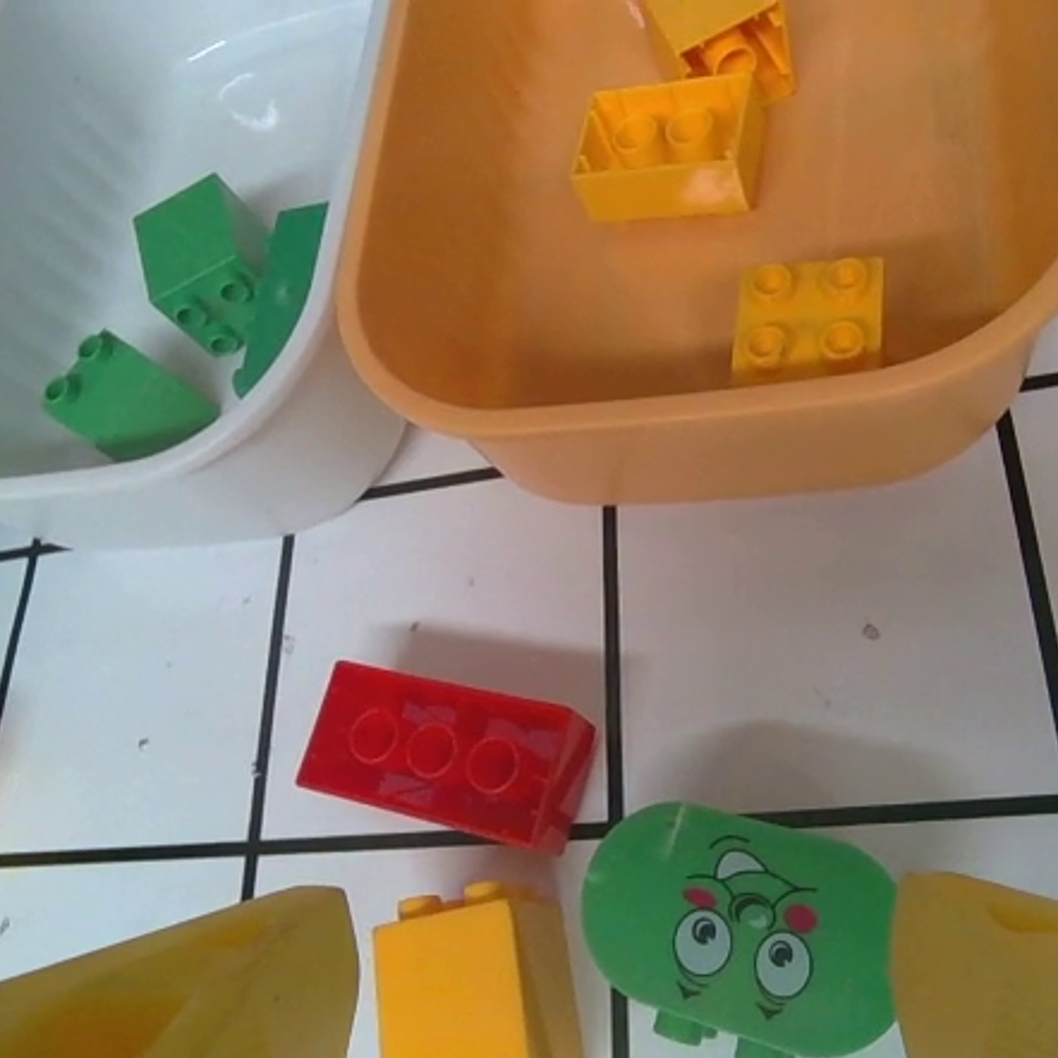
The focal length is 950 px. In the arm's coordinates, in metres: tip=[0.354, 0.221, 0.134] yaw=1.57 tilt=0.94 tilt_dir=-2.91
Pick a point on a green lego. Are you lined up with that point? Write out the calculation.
Green lego: pixel (738, 934)
Going straight down, the gripper lands at: (769, 973)
Gap right in the picture ≈ -0.005 m
Gap up in the picture ≈ 0.006 m
Picture right, in the arm's axes = (cos(yaw), sin(yaw)) = (cos(1.57), sin(1.57)) = (0.001, 1.000)
Picture up, in the arm's axes = (-sin(yaw), cos(yaw)) = (-1.000, 0.001)
Move = gap right * picture right + gap up * picture up = -0.005 * (0.001, 1.000) + 0.006 * (-1.000, 0.001) = (-0.006, -0.005) m
Target = tip + move = (0.354, 0.221) + (-0.006, -0.005) = (0.348, 0.216) m
Length of the move = sqrt((-0.006)^2 + (-0.005)^2) = 0.008 m
Lined up (within 0.02 m)? 0.008 < 0.02, so yes
